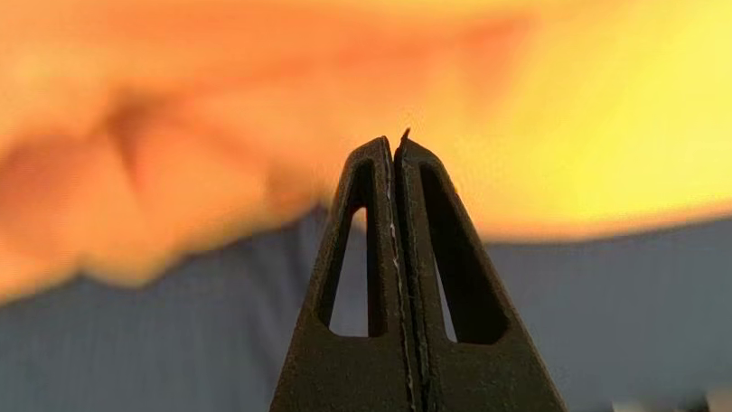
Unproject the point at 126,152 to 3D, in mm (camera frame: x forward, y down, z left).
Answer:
(126, -12, 53)

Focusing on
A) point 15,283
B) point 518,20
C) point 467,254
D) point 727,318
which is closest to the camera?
point 467,254

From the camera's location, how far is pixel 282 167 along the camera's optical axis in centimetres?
13.8

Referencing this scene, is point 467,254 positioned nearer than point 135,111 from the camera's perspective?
Yes

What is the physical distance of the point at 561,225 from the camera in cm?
17.8

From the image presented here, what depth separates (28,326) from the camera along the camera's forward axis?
14.0 cm

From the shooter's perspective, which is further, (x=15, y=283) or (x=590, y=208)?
(x=590, y=208)

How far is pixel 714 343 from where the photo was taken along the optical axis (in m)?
0.231

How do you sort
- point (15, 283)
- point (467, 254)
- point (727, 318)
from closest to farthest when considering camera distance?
point (467, 254) < point (15, 283) < point (727, 318)

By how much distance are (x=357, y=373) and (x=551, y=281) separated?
125mm

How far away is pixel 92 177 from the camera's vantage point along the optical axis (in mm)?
124

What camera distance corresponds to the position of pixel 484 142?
0.161 meters

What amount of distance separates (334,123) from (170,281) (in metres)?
0.057

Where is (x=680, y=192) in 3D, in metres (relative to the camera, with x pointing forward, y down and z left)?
(0.189, -0.004, -0.098)

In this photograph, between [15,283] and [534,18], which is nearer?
[15,283]

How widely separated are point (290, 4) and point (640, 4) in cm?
10.4

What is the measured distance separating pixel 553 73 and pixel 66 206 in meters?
0.129

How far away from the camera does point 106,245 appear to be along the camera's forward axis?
12.9 cm

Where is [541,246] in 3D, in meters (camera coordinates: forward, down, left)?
(0.184, 0.012, -0.053)

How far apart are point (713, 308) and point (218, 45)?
7.78 inches

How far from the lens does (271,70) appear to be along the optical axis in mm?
137

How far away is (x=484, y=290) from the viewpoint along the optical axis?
9.3cm
